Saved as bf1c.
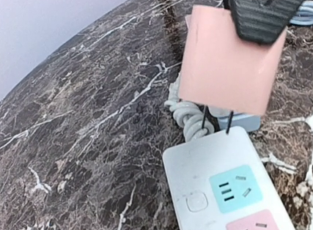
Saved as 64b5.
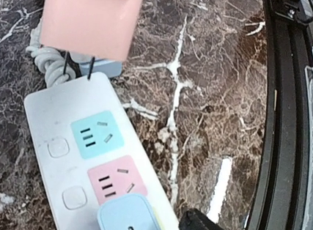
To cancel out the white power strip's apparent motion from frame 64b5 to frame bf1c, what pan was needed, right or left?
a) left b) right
b) right

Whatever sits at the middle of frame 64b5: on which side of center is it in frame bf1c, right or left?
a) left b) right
b) right

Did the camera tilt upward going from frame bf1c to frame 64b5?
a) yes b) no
b) no

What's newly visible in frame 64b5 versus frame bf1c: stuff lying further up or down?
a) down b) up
a) down

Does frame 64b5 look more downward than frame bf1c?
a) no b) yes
b) yes

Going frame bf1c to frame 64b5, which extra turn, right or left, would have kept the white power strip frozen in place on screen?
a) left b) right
a) left

